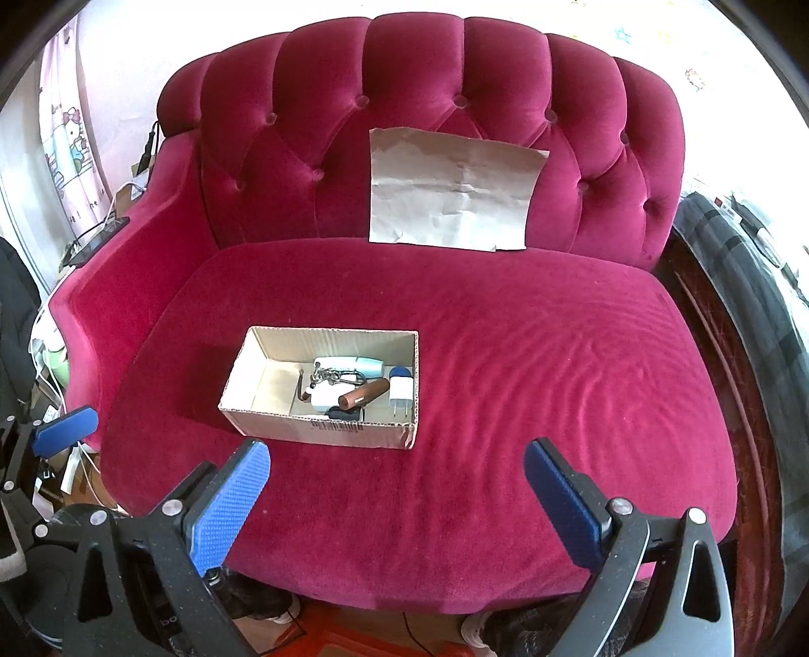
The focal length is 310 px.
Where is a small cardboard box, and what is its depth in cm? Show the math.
Position in the image: (259, 400)
Edge pixels: (317, 443), (321, 328)
Span in the image = sqrt((321 - 317)^2 + (443 - 328)^2) = 115 px
True span: about 13.3 cm
Distance from the camera = focal length * true span / span in the image = 310 * 13.3 / 115 = 35.9 cm
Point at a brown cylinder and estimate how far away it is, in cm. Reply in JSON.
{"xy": [366, 393], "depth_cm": 33.9}
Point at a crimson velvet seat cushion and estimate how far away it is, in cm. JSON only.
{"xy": [577, 349], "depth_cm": 41.1}
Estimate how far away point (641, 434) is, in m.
0.33
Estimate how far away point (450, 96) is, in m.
0.42
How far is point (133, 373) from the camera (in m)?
0.39
